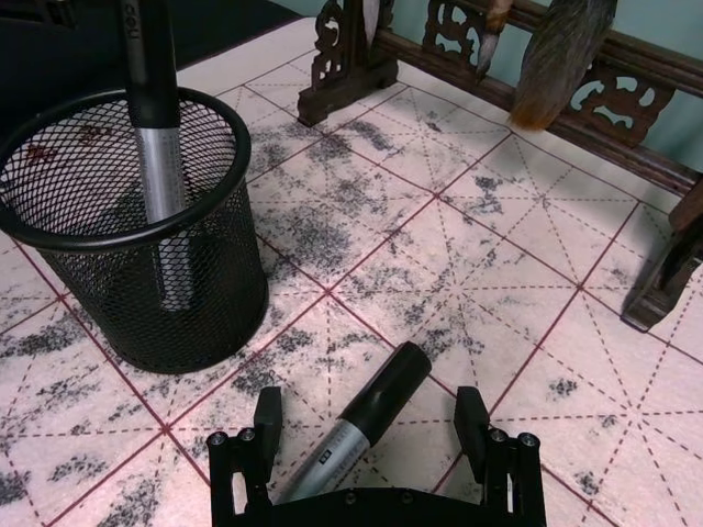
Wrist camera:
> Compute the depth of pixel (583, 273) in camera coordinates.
Approximately 0.25 m.
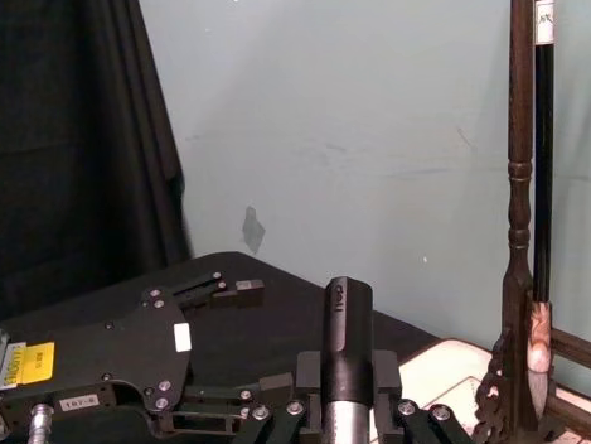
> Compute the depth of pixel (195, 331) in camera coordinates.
Approximately 0.58 m.
